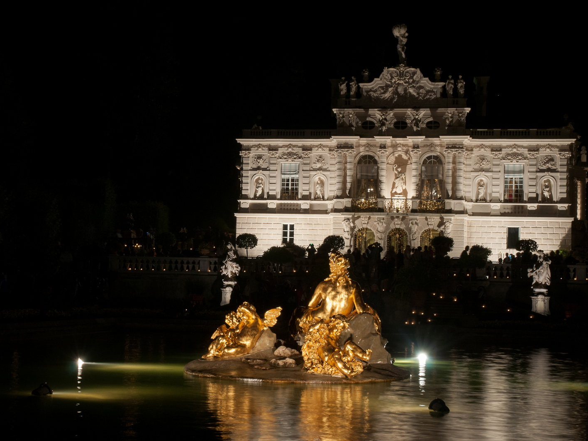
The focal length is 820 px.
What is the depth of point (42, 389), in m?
11.617
